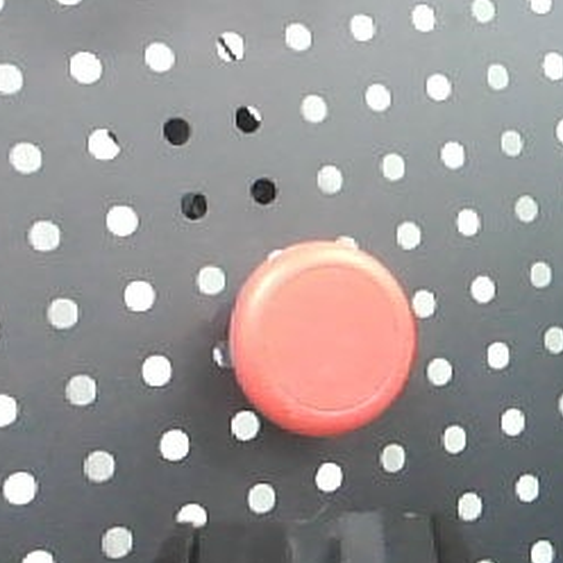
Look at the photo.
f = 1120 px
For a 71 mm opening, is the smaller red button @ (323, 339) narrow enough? yes
